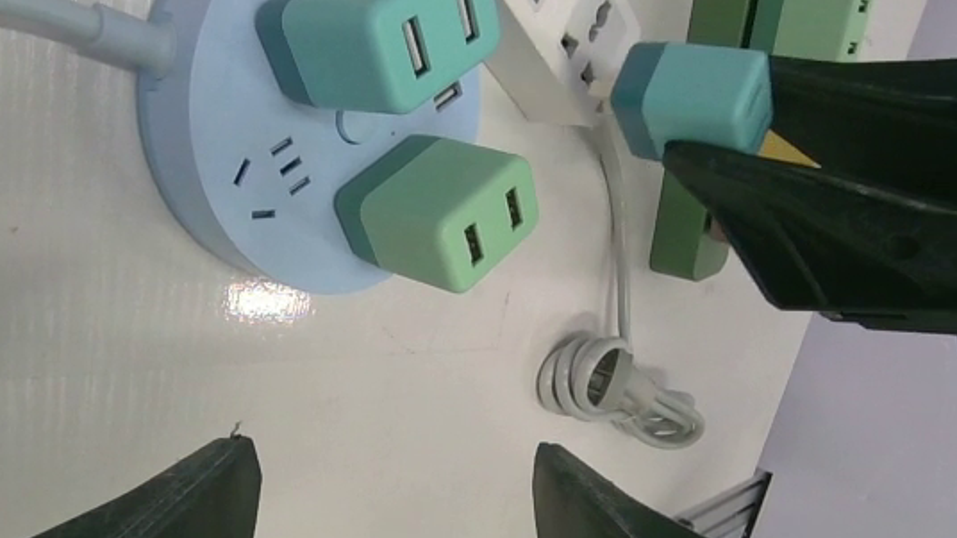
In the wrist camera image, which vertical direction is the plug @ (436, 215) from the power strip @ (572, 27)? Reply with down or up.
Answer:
Down.
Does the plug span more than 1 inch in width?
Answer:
Yes.
